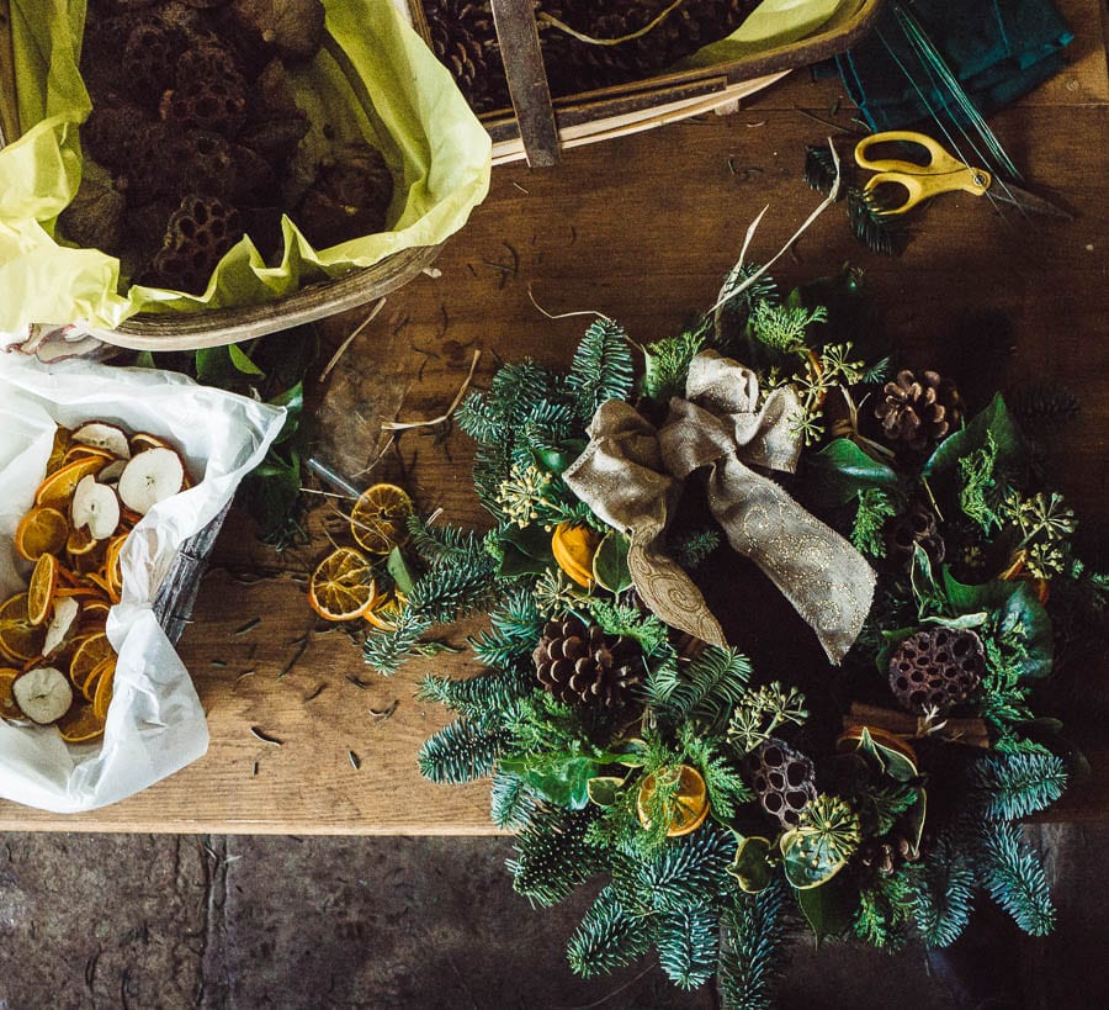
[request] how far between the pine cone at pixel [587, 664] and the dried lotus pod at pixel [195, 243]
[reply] ~16.8 inches
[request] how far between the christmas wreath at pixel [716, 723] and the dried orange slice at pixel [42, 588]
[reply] ~21.5 inches
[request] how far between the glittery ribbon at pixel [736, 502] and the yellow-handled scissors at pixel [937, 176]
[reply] ~14.7 inches
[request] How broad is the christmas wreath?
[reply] ~19.2 inches
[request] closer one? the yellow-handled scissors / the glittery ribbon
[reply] The glittery ribbon
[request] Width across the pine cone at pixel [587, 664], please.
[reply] ~3.1 inches
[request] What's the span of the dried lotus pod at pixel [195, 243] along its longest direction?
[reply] ~3.0 inches
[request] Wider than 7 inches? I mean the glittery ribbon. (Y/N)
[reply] Y
